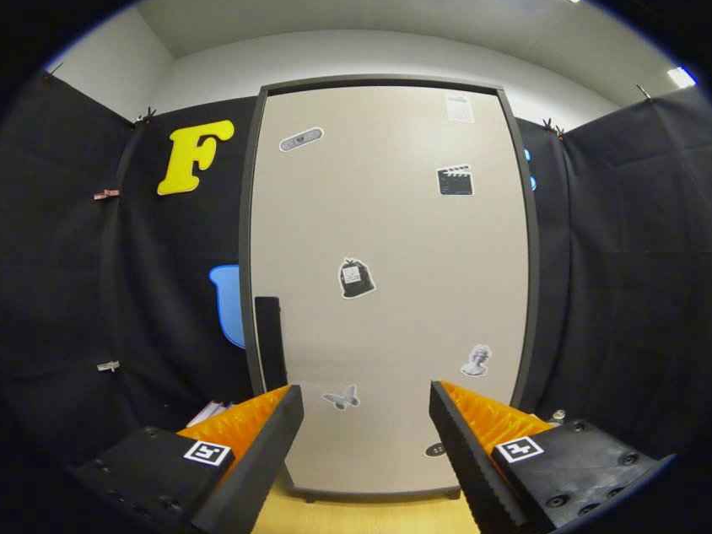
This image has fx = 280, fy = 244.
lens-to-shoe cabinet at (388,293) distance (inches): 13
depth to the spot at pixel (413,207) (inches): 13
the bust at (477,361) depth estimate (inches): 13
range to the clapperboard at (455,181) (inches): 13
the butterfly at (342,400) depth value (inches): 13
the spot at pixel (512,196) or the spot at pixel (213,347) farther away: spot at pixel (213,347)
